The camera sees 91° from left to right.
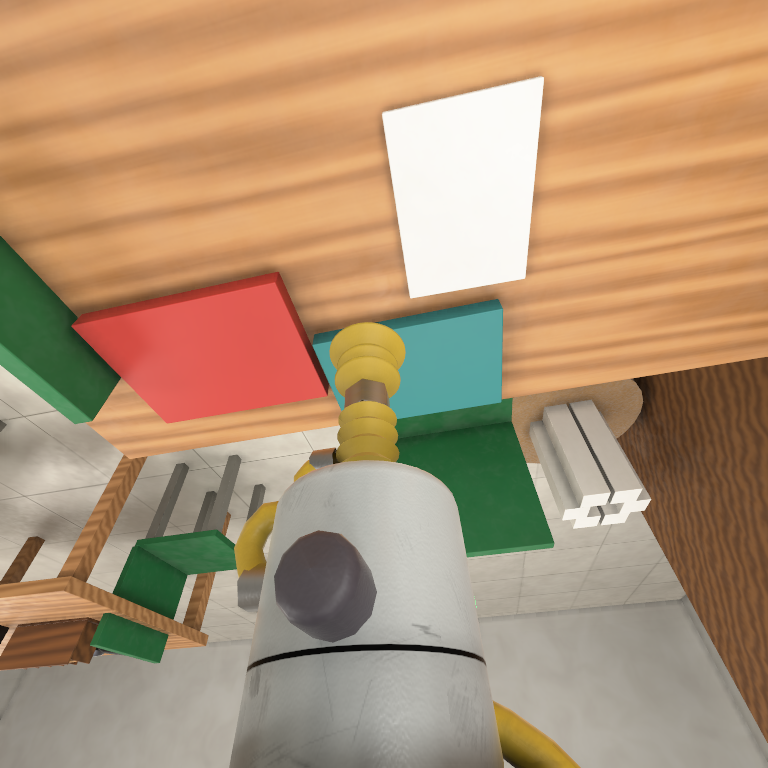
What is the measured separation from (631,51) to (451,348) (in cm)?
36.4

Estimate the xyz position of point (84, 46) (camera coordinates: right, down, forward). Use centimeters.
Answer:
(-27.3, -30.8, 34.4)

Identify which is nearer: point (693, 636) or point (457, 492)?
point (457, 492)

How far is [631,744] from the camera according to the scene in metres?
3.548

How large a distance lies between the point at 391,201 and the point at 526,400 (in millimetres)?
930

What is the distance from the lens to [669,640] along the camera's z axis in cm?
400.3

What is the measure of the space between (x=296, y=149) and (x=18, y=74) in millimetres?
259

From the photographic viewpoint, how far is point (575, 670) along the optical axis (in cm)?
399.2

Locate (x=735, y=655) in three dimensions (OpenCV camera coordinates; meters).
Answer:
(0.971, 0.750, 1.043)

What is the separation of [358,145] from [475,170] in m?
0.131

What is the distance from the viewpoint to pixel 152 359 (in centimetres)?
56.7

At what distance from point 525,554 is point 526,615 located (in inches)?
73.87

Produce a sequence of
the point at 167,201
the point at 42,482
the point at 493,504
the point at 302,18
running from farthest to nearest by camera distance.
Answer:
the point at 42,482
the point at 493,504
the point at 167,201
the point at 302,18

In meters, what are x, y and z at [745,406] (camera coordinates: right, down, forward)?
(0.829, 0.052, 0.866)

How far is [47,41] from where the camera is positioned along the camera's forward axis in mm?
341

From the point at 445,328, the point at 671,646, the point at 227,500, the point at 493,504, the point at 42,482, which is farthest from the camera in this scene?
the point at 671,646

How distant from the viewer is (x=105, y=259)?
0.486 metres

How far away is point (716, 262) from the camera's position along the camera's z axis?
0.518m

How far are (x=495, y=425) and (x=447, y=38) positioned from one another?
985 mm

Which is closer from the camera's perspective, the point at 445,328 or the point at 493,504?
the point at 445,328

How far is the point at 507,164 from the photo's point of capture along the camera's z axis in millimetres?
417

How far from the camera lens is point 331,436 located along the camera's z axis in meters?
1.933

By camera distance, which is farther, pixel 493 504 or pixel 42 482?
pixel 42 482
